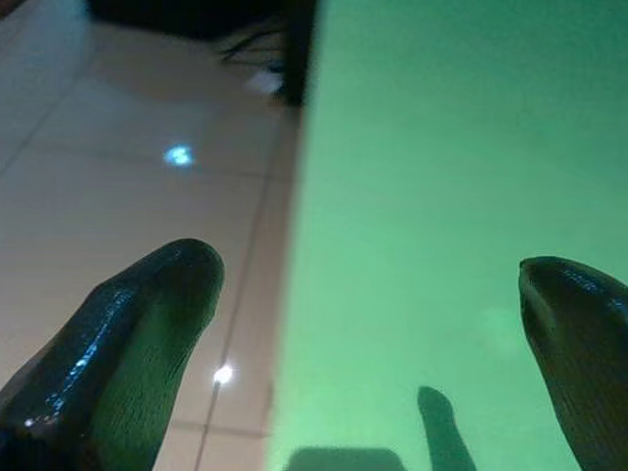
What's the range from the camera to pixel x=590, y=435, in m? Format: JSON -> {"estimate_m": 0.077}
Find the distance between pixel x=390, y=400 and the camera. Use m. Format: JSON -> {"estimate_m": 0.206}
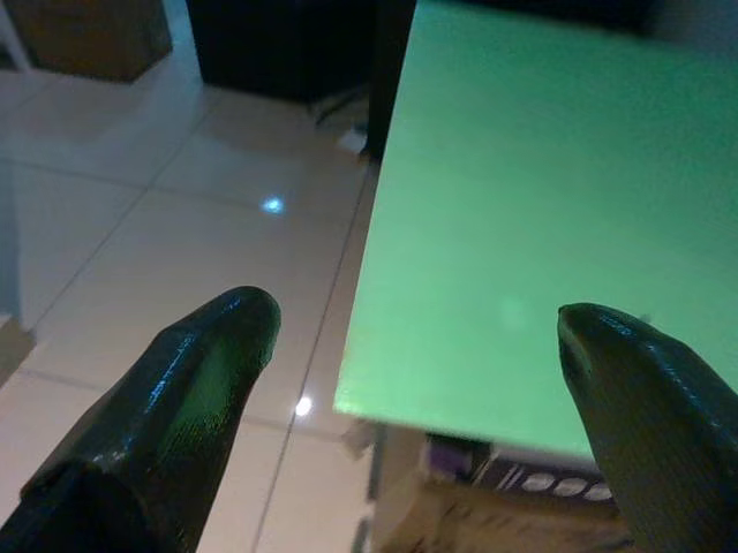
What's the range from the camera to pixel x=474, y=153, in m? Format: JSON -> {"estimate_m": 0.422}
Find the distance between pixel x=498, y=95 and the camera. Use m. Format: JSON -> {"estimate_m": 0.500}
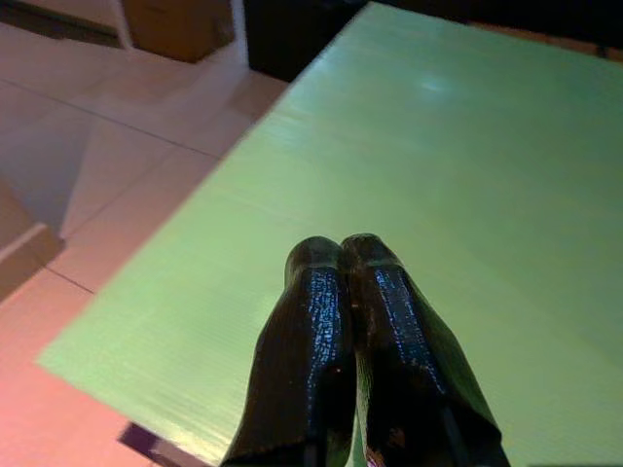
What's the range from the camera to pixel x=322, y=197, in m? Format: JSON -> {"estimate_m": 0.304}
Find the distance between pixel x=424, y=231 and the camera. Use m. Format: JSON -> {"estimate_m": 0.286}
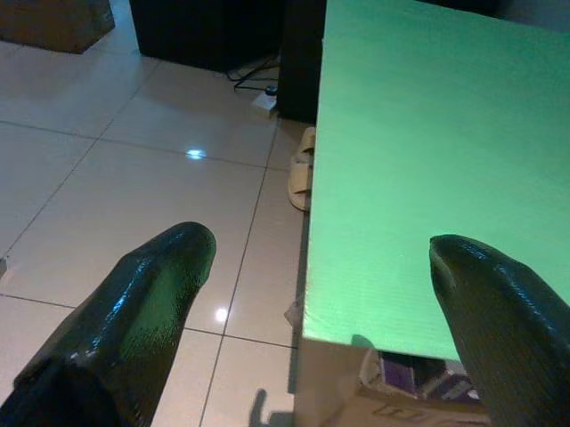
What's the range from the camera to pixel x=20, y=229, in m? Format: JSON -> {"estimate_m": 0.873}
Find the distance between pixel x=334, y=196 and the camera. Use m. Format: JSON -> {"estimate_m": 0.293}
